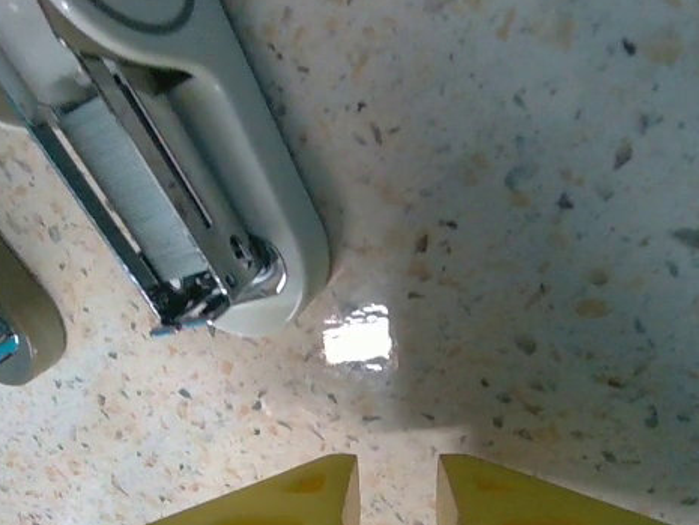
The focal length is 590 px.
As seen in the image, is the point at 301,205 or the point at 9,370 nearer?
the point at 301,205

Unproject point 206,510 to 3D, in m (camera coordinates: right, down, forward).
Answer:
(-0.017, 0.030, 0.072)

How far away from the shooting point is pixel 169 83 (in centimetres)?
7.7

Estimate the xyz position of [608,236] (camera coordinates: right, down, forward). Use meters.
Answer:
(0.033, -0.003, 0.072)

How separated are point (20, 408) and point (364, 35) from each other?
130 mm

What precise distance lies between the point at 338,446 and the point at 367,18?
2.90 inches

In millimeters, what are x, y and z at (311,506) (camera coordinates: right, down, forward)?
(-5, 30, 73)

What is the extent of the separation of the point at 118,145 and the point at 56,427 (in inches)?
3.94

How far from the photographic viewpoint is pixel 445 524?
0.271 ft

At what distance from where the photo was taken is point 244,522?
72 mm

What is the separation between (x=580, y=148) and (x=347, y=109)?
0.101ft

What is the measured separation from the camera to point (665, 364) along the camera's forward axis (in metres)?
0.076

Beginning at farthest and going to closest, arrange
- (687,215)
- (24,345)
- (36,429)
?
(36,429) → (24,345) → (687,215)

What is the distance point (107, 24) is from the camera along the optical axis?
0.066m

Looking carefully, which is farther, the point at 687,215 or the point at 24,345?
the point at 24,345

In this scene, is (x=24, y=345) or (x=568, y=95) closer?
(x=568, y=95)

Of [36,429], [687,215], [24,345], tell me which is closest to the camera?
[687,215]

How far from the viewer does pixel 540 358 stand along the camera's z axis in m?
0.084

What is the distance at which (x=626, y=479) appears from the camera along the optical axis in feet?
0.283

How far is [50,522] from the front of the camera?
17.2cm

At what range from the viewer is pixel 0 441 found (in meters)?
0.162

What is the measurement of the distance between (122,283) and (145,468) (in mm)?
50

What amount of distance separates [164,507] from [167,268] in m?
0.085
